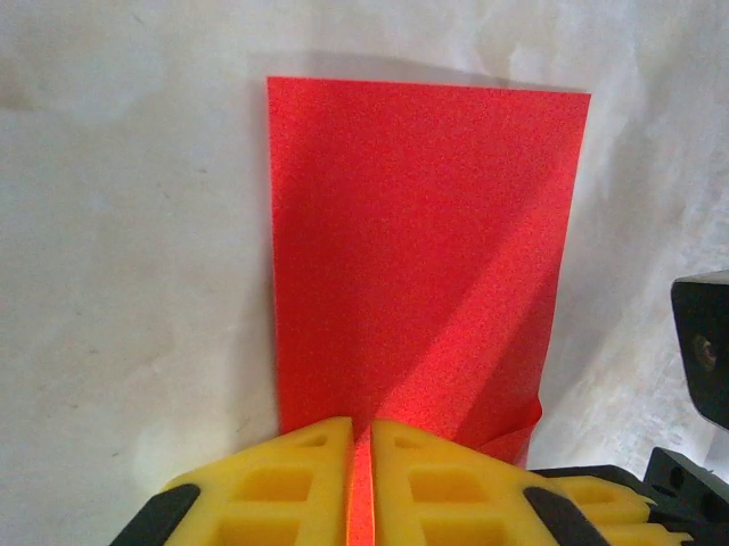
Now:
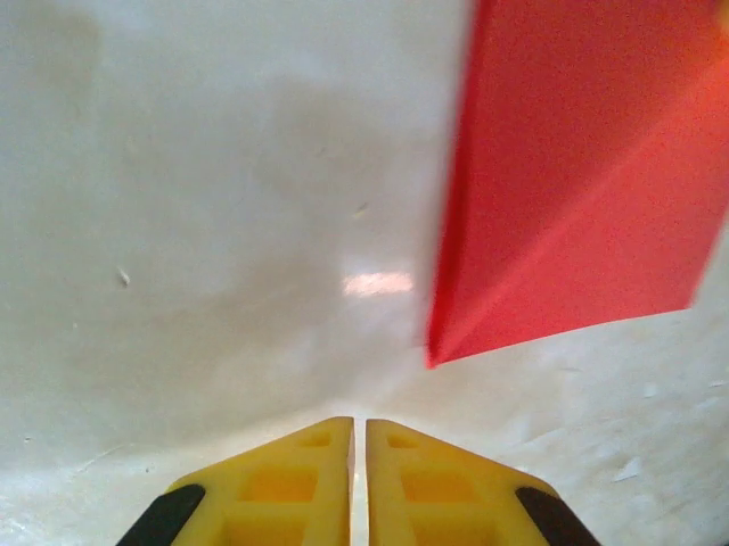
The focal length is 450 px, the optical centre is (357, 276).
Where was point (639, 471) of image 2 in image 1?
out of view
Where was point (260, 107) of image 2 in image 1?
out of view
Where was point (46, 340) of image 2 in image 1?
out of view
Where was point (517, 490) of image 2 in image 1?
on the gripper
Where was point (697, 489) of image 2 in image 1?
out of view
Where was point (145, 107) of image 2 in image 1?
out of view
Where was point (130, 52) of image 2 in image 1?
out of view
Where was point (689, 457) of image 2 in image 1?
out of view
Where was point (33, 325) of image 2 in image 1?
out of view
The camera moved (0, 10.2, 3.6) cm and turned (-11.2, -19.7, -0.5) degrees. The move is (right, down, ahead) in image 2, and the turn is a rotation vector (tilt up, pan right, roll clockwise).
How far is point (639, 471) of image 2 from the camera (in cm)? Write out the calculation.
Match in image 1: out of view, so can't triangulate
Depth: about 17.9 cm
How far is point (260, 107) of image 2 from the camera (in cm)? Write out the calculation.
Match in image 1: out of view, so can't triangulate
Depth: about 7.0 cm
